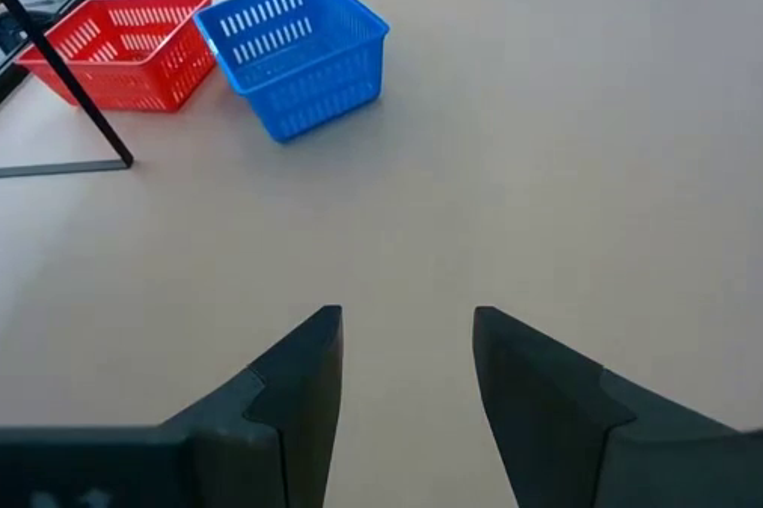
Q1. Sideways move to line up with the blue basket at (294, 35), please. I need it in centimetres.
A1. Should be 7.6 centimetres to the left.

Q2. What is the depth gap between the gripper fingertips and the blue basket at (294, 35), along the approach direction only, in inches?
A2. It's 15.3 inches.

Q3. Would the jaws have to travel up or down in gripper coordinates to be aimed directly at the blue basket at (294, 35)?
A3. Go up.

